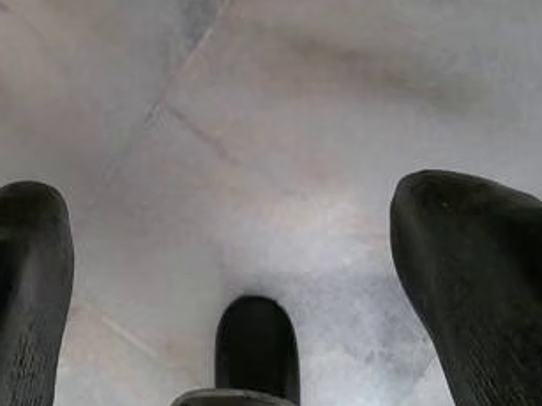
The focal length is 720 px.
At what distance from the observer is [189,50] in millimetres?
655

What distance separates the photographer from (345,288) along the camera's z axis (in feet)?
2.144

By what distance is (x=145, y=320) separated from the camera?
643 mm

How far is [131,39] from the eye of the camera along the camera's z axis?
65.2 cm

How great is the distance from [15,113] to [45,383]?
61.3cm

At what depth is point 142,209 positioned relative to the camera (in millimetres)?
647

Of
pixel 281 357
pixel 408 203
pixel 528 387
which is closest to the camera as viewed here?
pixel 528 387

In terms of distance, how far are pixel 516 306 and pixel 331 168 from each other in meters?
0.586

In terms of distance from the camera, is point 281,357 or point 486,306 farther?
point 281,357

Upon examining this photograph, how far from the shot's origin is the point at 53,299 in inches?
3.44

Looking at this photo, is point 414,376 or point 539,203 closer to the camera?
point 539,203

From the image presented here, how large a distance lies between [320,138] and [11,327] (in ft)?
1.977

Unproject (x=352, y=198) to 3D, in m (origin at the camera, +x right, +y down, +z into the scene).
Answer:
(0.071, -0.005, 0.658)

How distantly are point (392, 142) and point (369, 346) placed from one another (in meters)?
0.184

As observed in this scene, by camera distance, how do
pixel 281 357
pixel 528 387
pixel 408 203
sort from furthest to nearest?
pixel 281 357 > pixel 408 203 > pixel 528 387

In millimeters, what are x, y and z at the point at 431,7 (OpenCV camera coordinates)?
(146, -181, 670)

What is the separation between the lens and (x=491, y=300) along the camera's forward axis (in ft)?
0.261

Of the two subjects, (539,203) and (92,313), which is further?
(92,313)

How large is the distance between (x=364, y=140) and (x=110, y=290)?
0.270 metres

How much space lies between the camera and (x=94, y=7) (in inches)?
25.65

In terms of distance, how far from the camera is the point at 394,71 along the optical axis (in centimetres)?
66.6

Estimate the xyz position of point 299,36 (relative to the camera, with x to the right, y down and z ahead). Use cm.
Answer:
(2.5, -15.6, 66.1)

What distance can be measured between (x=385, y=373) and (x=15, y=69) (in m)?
0.441
